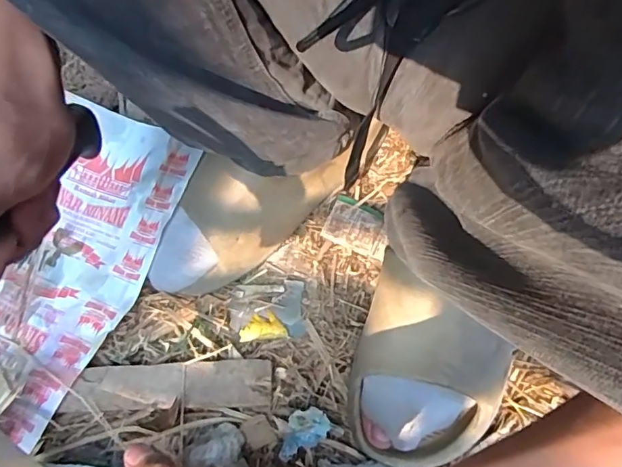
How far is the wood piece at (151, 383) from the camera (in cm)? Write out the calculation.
Edge pixels: (72, 388), (271, 383)
Actual span ≈ 15.3 cm
Span in pixels = √((271 − 72)² + (388 − 383)²) = 199 px
Focal length ≈ 510 px
Distance = focal length × actual span / span in pixels = 510 × 15.3 / 199 = 39.2 cm
